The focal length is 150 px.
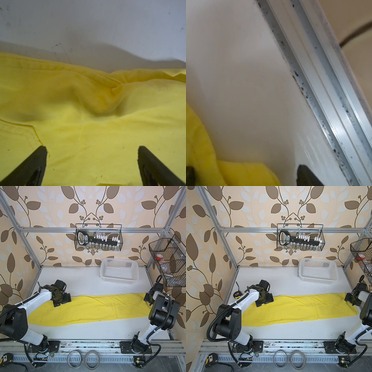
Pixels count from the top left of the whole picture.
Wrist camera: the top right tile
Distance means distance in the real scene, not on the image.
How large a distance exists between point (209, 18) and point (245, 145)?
0.263 ft

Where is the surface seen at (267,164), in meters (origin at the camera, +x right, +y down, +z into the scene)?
(-0.009, 0.045, 0.106)

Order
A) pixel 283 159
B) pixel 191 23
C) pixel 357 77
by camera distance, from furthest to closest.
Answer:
pixel 357 77 > pixel 283 159 > pixel 191 23

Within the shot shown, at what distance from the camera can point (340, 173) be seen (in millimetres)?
123

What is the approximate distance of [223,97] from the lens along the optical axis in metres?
0.094

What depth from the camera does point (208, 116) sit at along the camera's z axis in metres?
0.092

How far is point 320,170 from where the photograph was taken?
0.118 meters

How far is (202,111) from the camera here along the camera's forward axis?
90 mm

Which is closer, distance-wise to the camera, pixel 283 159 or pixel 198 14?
pixel 198 14

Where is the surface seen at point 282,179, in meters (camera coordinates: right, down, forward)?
(0.001, 0.055, 0.110)

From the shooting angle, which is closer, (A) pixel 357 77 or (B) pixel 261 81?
(B) pixel 261 81

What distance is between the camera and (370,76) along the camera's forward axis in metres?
0.158

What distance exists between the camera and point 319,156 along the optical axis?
0.117 meters

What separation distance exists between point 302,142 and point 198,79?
0.263 feet

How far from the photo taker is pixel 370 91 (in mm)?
166

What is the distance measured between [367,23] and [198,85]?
5.20 inches

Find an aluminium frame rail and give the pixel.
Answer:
[329, 96]

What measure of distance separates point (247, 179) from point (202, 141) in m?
0.037
